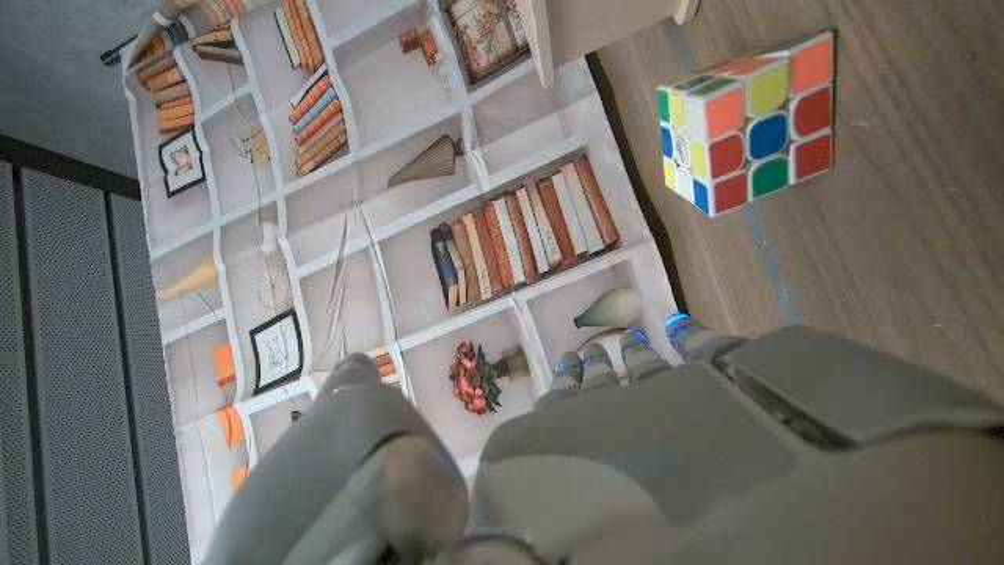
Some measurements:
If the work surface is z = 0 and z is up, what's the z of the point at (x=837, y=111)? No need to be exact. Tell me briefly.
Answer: Measured up from the work surface, the point at (x=837, y=111) is at 0 millimetres.
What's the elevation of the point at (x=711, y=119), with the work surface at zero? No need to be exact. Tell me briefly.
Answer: The point at (x=711, y=119) is 52 millimetres above the work surface.
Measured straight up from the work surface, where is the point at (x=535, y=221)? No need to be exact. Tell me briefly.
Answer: The point at (x=535, y=221) is 151 millimetres above the work surface.
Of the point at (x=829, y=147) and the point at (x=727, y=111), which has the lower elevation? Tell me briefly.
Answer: The one that's lower is the point at (x=829, y=147).
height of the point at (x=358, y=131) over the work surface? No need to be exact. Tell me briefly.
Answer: Measured up from the work surface, the point at (x=358, y=131) is at 393 millimetres.
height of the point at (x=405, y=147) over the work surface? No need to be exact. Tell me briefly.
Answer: The point at (x=405, y=147) is 318 millimetres above the work surface.
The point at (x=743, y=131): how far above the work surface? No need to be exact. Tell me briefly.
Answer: The point at (x=743, y=131) is 39 millimetres above the work surface.
